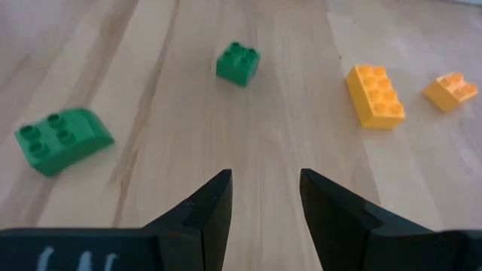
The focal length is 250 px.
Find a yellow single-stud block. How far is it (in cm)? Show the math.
Pixel: (449, 91)
Endpoints: (441, 76), (459, 104)
Span in the image = √((459 - 441)² + (104 - 76)²) = 33 px
Physical span ≈ 3.0 cm
Distance = focal length × physical span / span in the image = 250 × 3.0 / 33 = 22.7 cm
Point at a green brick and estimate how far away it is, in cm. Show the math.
Pixel: (59, 139)
Endpoints: (50, 114), (76, 161)
Span in the image = √((76 - 50)² + (161 - 114)²) = 54 px
Physical span ≈ 3.4 cm
Distance = focal length × physical span / span in the image = 250 × 3.4 / 54 = 15.7 cm
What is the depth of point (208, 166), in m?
0.173
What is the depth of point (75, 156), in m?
0.157
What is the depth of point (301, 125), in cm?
20.3
